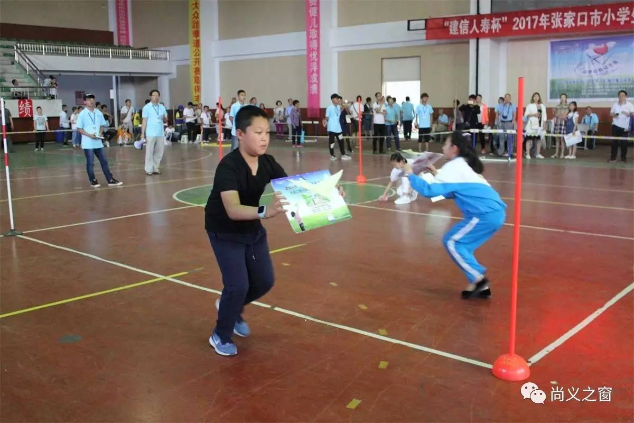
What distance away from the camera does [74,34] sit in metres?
38.3

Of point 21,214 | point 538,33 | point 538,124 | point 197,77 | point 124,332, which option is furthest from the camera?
point 197,77

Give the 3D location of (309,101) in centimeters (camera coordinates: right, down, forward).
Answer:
(-37, -535, 3061)

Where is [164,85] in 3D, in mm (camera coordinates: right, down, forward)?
(-9173, -7557, 37812)

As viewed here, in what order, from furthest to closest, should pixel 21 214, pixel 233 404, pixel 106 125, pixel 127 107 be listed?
pixel 127 107 > pixel 106 125 > pixel 21 214 > pixel 233 404

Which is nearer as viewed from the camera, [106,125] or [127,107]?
[106,125]

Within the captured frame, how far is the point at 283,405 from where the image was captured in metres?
3.97

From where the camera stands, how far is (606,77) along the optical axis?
22453mm

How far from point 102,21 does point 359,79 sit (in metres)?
19.9

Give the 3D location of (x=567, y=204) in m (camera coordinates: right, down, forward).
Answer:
(4.34, -0.12, 10.93)

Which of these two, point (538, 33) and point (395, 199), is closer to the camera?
point (395, 199)

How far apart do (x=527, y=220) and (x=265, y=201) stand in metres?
4.59

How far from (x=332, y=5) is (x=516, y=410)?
2736 cm

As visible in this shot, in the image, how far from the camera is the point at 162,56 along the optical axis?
36.8m

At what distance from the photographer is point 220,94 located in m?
34.9

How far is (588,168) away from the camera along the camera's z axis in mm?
16172

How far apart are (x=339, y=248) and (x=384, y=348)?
3.26m

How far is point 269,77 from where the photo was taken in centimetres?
3284

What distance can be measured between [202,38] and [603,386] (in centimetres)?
3358

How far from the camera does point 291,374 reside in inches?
174

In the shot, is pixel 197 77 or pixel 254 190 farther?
pixel 197 77

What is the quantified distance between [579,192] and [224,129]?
20582mm

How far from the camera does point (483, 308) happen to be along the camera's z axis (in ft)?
18.9
